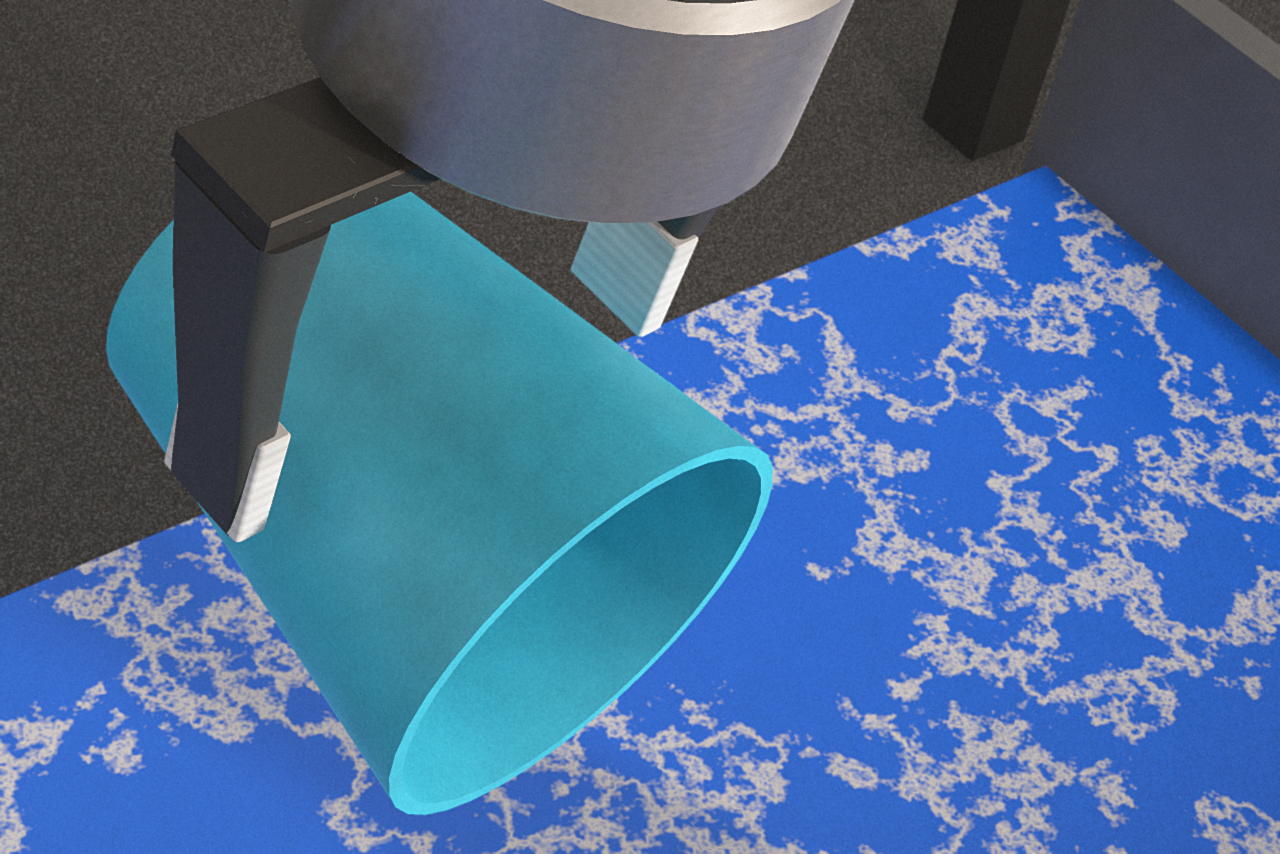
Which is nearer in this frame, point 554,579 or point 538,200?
point 538,200

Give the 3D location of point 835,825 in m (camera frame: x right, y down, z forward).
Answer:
(0.070, 0.143, 0.847)

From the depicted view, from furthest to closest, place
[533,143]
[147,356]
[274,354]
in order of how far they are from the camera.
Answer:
[147,356], [274,354], [533,143]

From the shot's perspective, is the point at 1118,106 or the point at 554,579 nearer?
the point at 554,579

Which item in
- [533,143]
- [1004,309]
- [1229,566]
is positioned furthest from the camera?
[1004,309]

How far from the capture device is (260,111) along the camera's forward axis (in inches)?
13.60

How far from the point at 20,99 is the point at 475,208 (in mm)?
404

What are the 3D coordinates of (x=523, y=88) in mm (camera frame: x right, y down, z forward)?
(-16, -47, 328)

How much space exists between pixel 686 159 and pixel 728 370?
66.6cm

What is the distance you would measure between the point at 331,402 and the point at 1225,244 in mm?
739

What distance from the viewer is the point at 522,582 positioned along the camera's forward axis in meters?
0.38

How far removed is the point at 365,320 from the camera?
41.2cm

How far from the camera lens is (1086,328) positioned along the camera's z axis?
3.486 feet

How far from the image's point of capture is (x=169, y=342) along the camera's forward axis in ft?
1.40

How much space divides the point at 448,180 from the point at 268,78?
1.81m

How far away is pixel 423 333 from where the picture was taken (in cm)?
41.0

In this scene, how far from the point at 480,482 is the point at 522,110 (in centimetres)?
8.2

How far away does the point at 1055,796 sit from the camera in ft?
2.86

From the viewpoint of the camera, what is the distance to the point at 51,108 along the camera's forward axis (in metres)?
2.03

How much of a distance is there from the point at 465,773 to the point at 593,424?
8.5 centimetres

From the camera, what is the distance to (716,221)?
205.7cm

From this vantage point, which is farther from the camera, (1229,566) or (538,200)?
(1229,566)

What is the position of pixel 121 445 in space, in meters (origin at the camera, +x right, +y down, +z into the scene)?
(-0.388, 0.014, 1.767)
